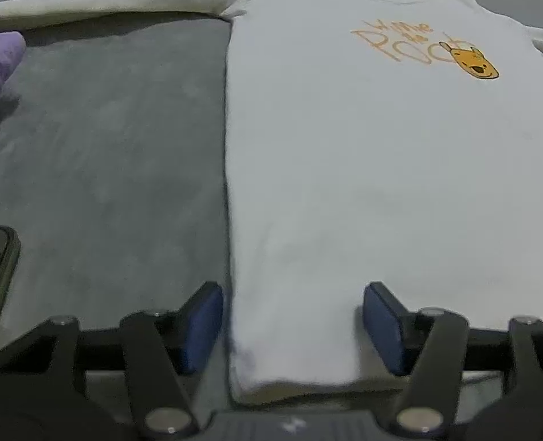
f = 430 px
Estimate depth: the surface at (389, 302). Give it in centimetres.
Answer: 12.6 centimetres
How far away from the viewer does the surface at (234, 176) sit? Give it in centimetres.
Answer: 21.0 centimetres
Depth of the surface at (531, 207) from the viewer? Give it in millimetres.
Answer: 220 millimetres
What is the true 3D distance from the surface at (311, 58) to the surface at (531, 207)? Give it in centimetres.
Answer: 18.7 centimetres
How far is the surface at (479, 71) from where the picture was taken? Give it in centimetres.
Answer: 33.3 centimetres
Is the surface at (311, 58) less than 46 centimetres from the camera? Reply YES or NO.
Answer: YES
